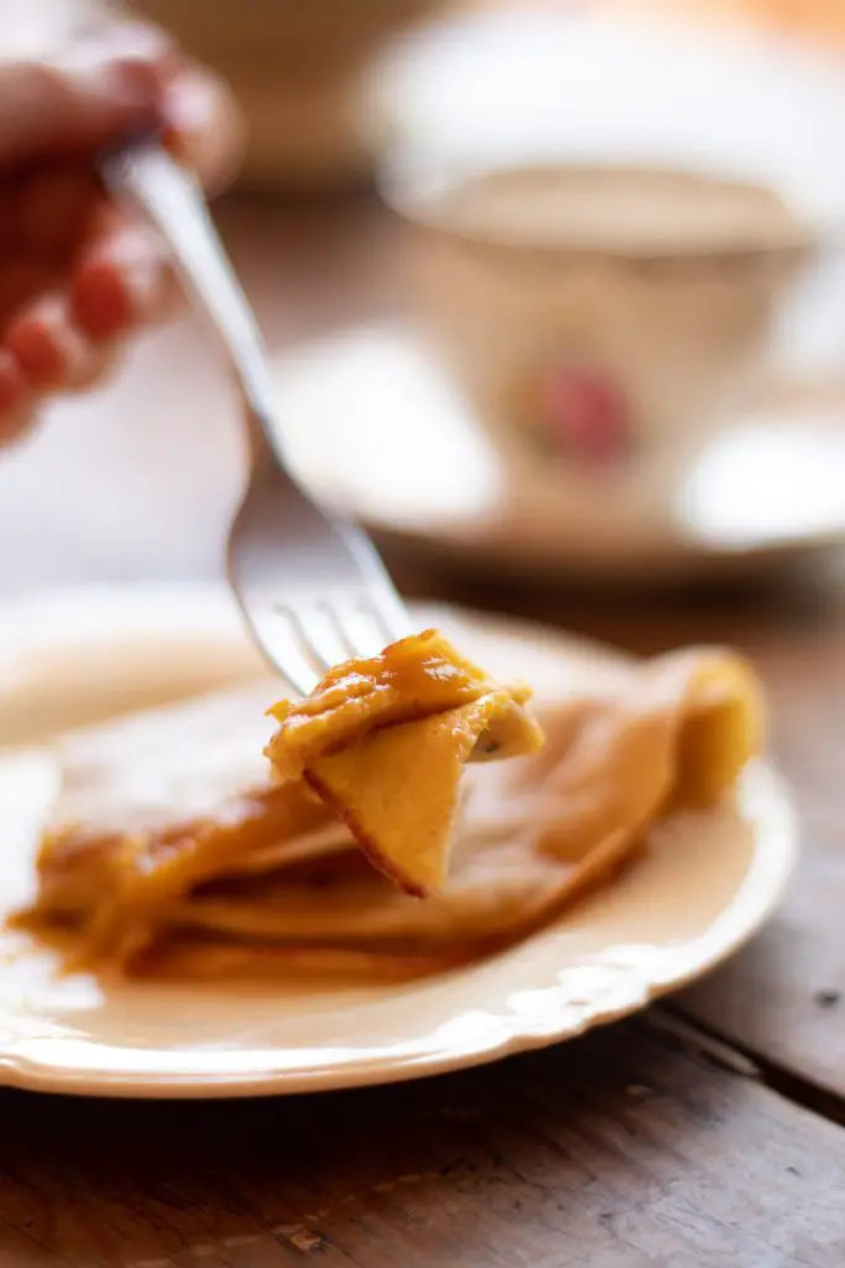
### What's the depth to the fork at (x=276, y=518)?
around 20.6 inches

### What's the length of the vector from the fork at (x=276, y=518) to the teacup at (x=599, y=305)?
around 6.4 inches

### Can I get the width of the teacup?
around 3.6 inches

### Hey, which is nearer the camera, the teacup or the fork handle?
the fork handle

